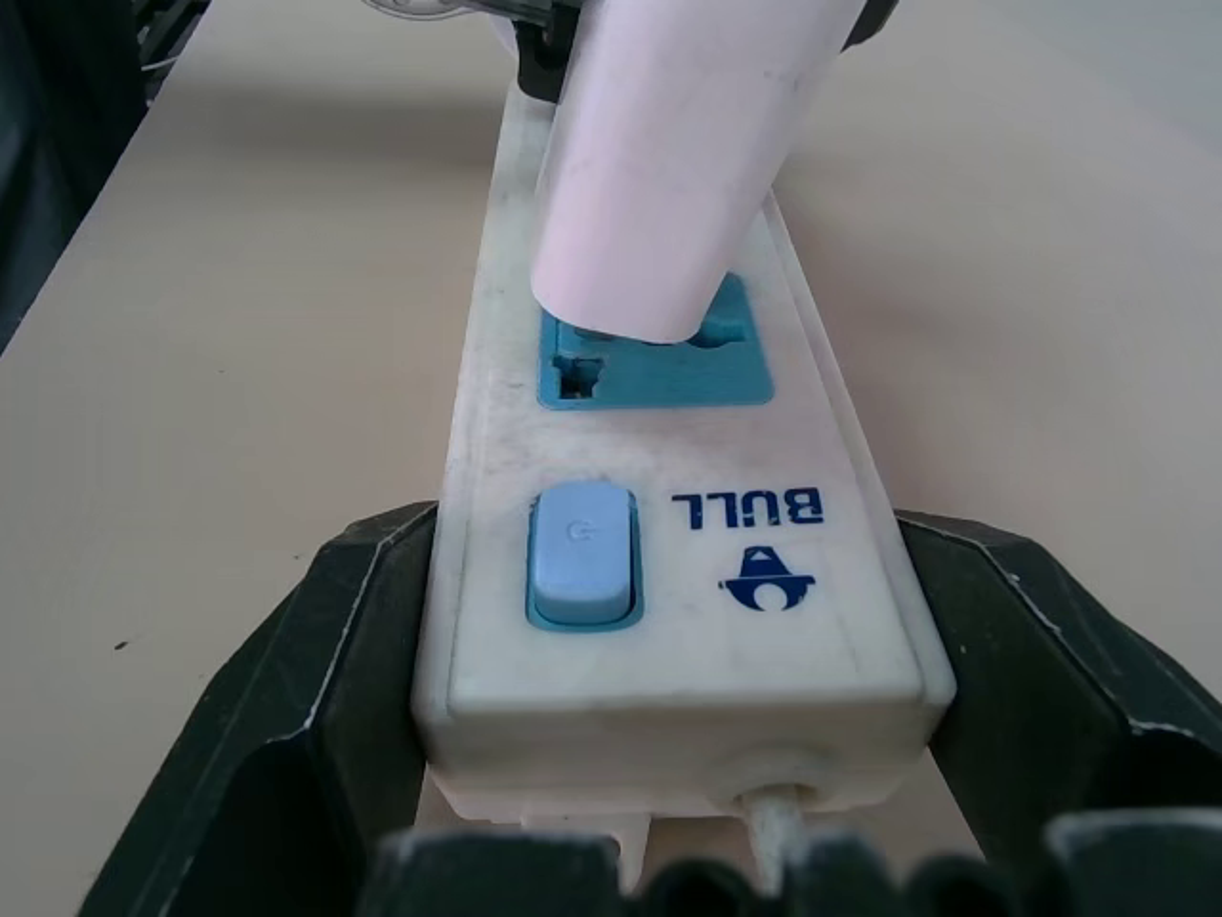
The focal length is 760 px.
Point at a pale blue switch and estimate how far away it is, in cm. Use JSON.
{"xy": [583, 516], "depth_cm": 8.4}
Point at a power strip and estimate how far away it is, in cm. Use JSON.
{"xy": [778, 660], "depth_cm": 7.5}
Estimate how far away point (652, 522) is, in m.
0.09
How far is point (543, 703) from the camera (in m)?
0.07
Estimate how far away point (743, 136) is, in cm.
7.8
